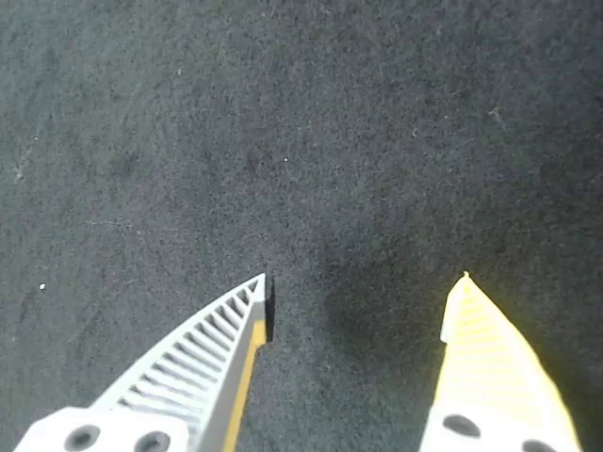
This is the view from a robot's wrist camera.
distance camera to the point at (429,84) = 13.5 cm
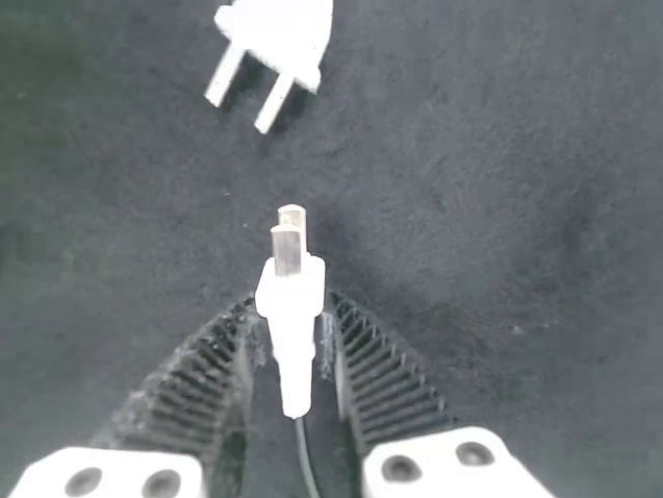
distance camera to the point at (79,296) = 12.5 cm
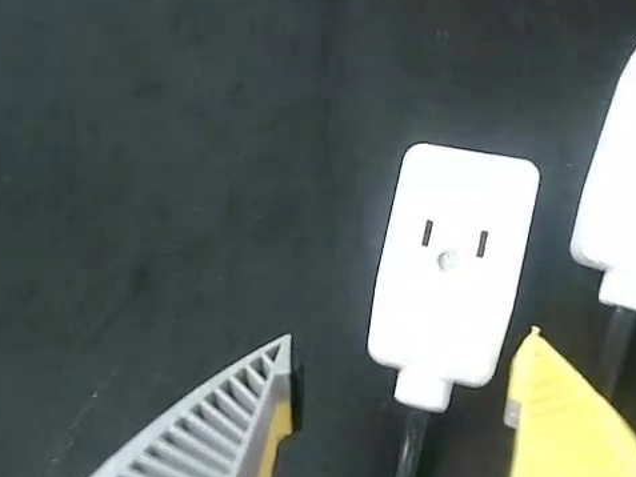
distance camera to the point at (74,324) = 16.6 cm
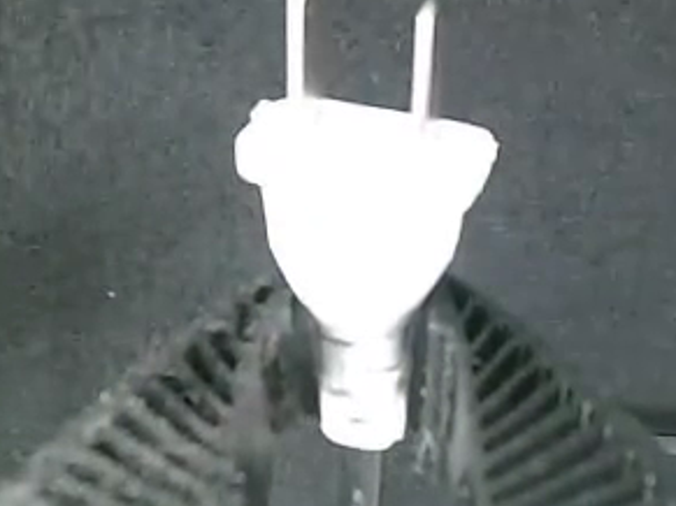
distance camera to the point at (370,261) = 11.0 cm
